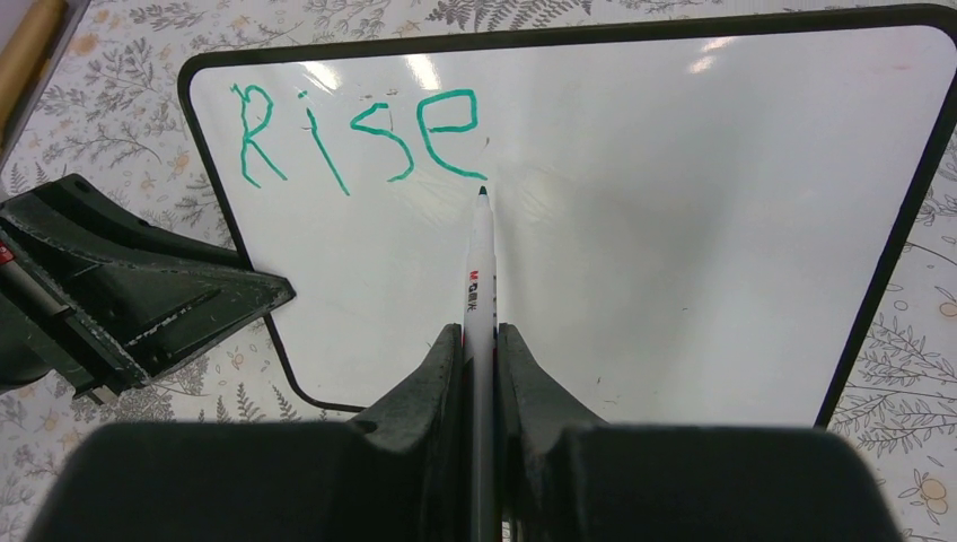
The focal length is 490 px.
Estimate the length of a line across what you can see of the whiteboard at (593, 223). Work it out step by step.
Physical span ~ 29.0 cm
Endpoints: (231, 221), (893, 225)
Span in the image = sqrt((893 - 231)**2 + (225 - 221)**2) = 662 px
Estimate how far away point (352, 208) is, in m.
0.229
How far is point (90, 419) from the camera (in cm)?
38.9
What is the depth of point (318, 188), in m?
0.227
